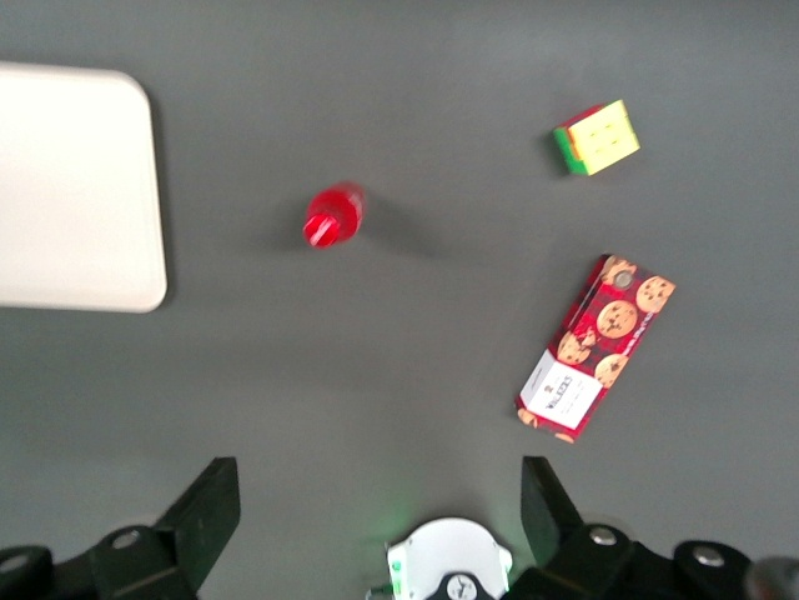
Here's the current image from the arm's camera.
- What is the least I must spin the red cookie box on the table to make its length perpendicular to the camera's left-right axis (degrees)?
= 29
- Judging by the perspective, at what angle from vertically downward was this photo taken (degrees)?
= 18
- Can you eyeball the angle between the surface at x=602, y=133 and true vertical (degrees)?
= 88
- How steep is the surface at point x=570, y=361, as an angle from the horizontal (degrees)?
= 2
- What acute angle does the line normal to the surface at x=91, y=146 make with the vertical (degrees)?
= 1
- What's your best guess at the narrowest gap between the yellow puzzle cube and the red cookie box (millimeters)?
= 107
